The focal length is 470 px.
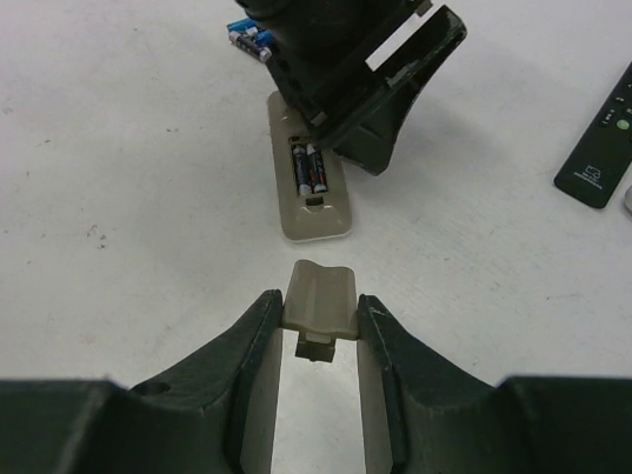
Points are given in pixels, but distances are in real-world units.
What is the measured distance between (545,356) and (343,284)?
7.63 inches

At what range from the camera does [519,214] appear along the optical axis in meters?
0.330

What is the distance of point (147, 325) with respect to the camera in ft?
1.007

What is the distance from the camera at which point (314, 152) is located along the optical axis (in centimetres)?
33.6

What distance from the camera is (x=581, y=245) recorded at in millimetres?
317

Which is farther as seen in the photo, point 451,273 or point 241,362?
point 451,273

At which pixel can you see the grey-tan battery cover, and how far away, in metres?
(318, 295), 0.152 metres

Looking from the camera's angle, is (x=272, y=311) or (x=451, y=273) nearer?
(x=272, y=311)

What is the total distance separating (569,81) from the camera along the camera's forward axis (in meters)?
0.382

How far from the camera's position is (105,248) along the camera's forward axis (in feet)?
1.092

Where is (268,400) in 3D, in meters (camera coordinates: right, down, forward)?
(-0.011, 0.038, 0.106)

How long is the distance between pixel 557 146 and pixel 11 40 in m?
0.484

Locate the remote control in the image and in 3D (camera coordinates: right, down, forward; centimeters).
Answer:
(312,182), at (-0.2, -3.8, 32.5)

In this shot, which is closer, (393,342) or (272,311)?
(393,342)

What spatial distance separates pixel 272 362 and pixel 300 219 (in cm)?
20.4

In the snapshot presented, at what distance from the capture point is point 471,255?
0.318m

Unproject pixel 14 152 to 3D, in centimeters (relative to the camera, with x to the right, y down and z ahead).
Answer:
(-24.0, -6.7, 37.3)

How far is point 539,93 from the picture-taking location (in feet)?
1.239

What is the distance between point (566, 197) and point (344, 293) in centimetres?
25.6
